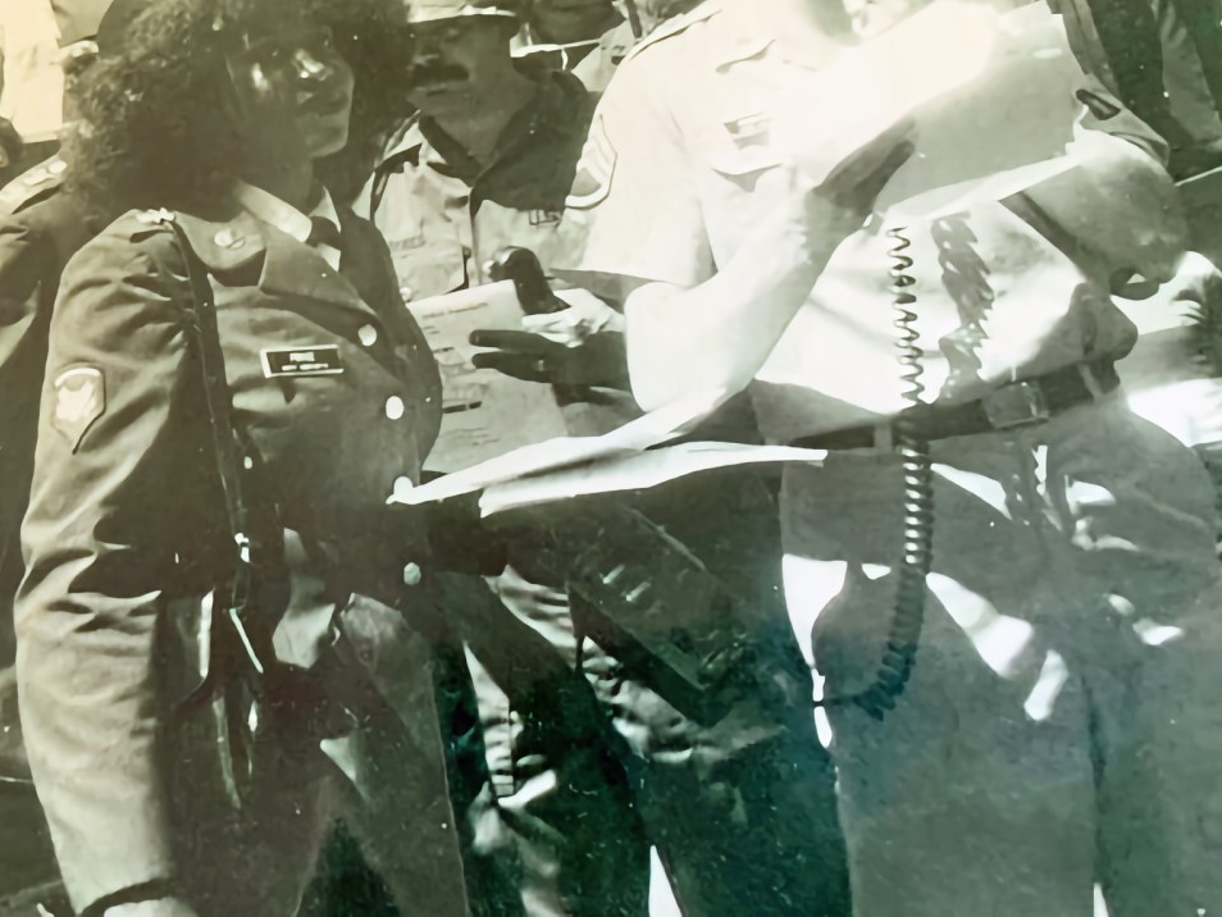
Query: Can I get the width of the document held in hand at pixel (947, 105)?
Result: ~0.22 metres
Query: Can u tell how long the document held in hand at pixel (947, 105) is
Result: ~0.33 metres
